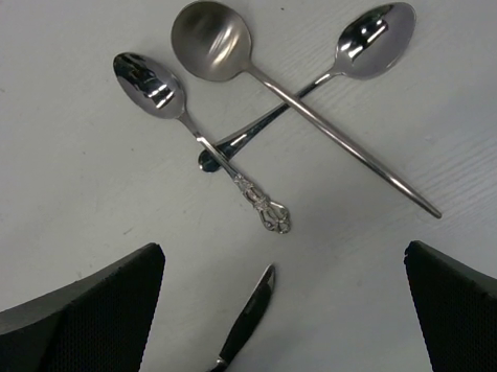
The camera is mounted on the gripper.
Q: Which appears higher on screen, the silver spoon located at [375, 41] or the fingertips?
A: The silver spoon located at [375, 41].
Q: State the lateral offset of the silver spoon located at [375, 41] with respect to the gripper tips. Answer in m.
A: 0.05 to the right
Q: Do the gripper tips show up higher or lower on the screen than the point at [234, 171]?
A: Lower.
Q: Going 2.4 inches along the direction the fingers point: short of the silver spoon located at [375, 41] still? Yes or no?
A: Yes.
